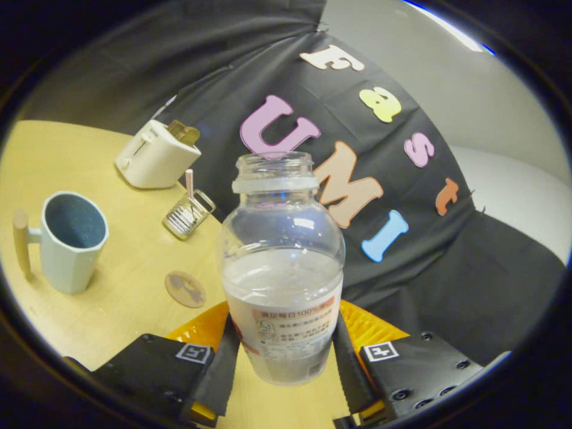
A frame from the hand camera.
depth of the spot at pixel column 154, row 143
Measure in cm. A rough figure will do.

Close to 35 centimetres.

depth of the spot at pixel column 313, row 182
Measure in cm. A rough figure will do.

Close to 9 centimetres.

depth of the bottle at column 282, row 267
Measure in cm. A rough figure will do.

Close to 8 centimetres.

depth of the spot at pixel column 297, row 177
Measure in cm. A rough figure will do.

Close to 9 centimetres.

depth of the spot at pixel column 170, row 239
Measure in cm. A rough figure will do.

Close to 38 centimetres.

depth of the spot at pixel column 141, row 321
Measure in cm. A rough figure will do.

Close to 16 centimetres.

